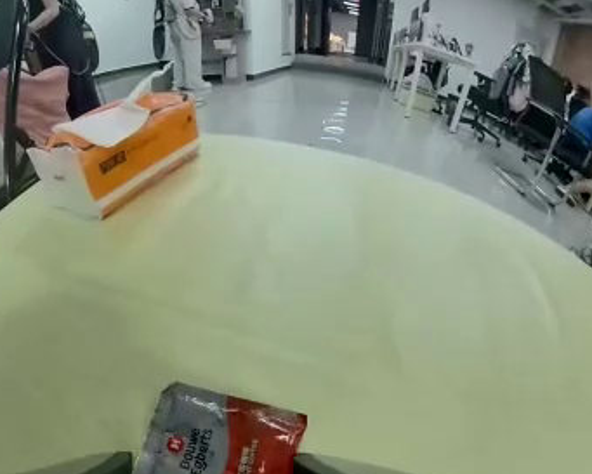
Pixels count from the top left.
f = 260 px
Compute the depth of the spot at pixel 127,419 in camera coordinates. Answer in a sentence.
It's roughly 8 cm from the lens.
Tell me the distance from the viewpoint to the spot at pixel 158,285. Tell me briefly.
Depth: 15 cm.
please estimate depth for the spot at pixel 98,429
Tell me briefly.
Looks like 7 cm.
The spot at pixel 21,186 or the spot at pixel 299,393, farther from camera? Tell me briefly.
Probably the spot at pixel 21,186.
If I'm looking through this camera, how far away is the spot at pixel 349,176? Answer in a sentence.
That's 30 cm.
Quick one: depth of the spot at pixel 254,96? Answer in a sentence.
I'd estimate 277 cm.
